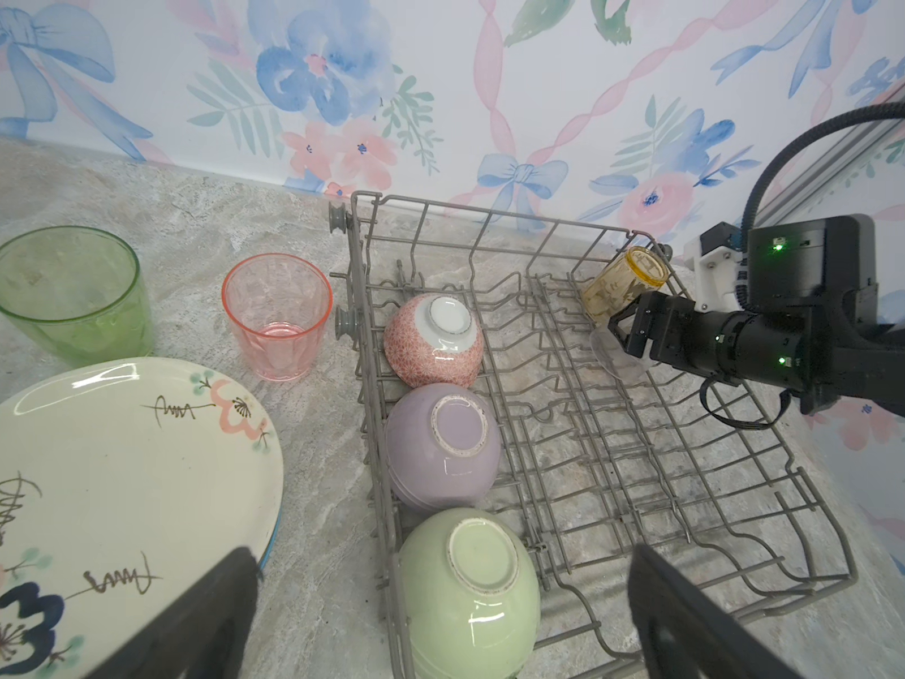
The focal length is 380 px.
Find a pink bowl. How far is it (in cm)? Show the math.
Position in the image: (434, 343)
Edge pixels: (383, 339), (483, 341)
Size in pixels = √((483 − 383)² + (341 − 339)²) = 100 px
Real size ≈ 10.5 cm
Distance from the camera = focal length × real size ÷ size in pixels = 380 × 10.5 ÷ 100 = 39.9 cm
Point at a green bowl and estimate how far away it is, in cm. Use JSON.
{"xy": [468, 571], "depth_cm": 25.1}
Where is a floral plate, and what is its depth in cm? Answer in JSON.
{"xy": [76, 510], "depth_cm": 24.9}
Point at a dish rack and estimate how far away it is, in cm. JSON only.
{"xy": [623, 468], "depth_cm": 44.8}
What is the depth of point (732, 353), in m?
0.332
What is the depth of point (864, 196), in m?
0.603
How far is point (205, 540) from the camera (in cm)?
26.5
